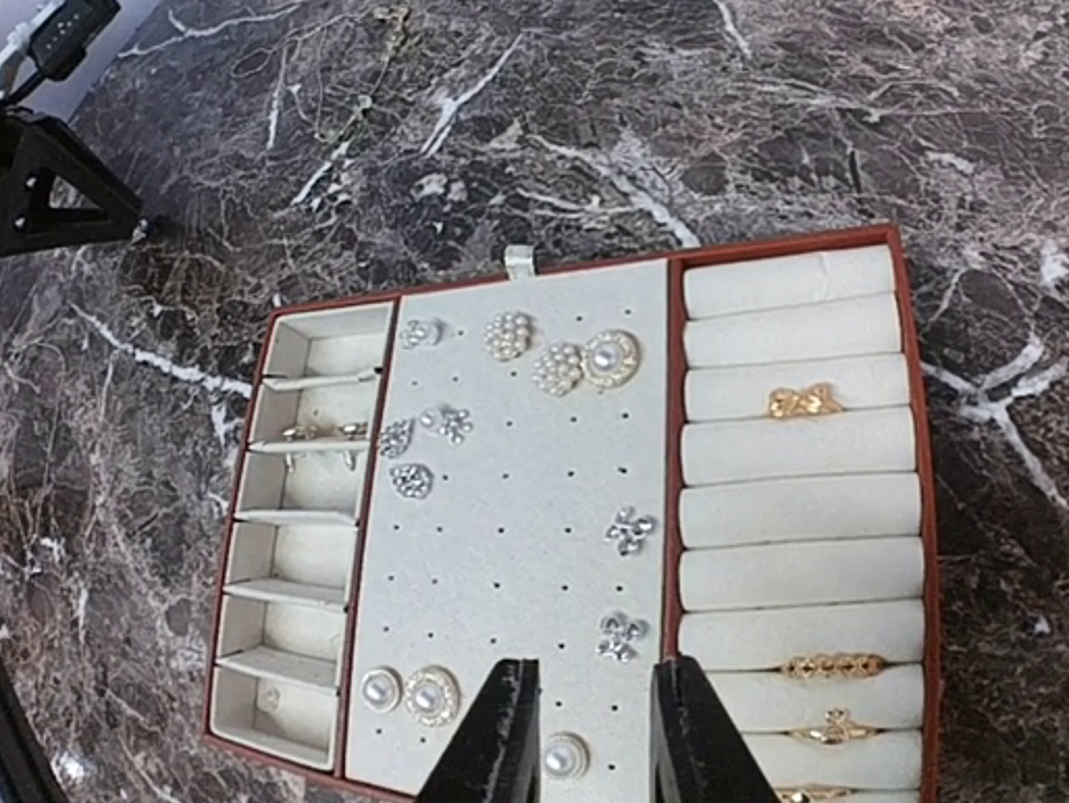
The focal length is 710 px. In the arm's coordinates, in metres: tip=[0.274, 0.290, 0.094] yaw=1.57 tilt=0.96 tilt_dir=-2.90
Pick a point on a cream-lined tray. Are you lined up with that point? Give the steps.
Cream-lined tray: pixel (396, 552)
Going straight down, the gripper lands at: (707, 675)
Error right in the image: about -0.080 m
Error up in the image: about 0.033 m
Image right, in the arm's axes = (cos(yaw), sin(yaw)) = (cos(1.57), sin(1.57)) = (0.001, 1.000)
Image up, in the arm's axes = (-sin(yaw), cos(yaw)) = (-1.000, 0.001)
Move = error right * image right + error up * image up = -0.080 * (0.001, 1.000) + 0.033 * (-1.000, 0.001) = (-0.033, -0.080) m
Target = tip + move = (0.274, 0.290) + (-0.033, -0.080) = (0.241, 0.210) m
Length of the move = sqrt((-0.033)^2 + (-0.080)^2) = 0.087 m
Lined up (within 0.02 m)? 0.087 >= 0.02, so no
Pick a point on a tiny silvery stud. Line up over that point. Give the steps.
Tiny silvery stud: pixel (508, 335)
Going straight down, the gripper lands at: (707, 675)
Error right in the image: about -0.045 m
Error up in the image: about 0.091 m
Image right, in the arm's axes = (cos(yaw), sin(yaw)) = (cos(1.57), sin(1.57)) = (0.001, 1.000)
Image up, in the arm's axes = (-sin(yaw), cos(yaw)) = (-1.000, 0.001)
Move = error right * image right + error up * image up = -0.045 * (0.001, 1.000) + 0.091 * (-1.000, 0.001) = (-0.091, -0.045) m
Target = tip + move = (0.274, 0.290) + (-0.091, -0.045) = (0.183, 0.245) m
Length of the move = sqrt((-0.091)^2 + (-0.045)^2) = 0.102 m
Lined up already (within 0.02 m)? 0.102 >= 0.02, so no
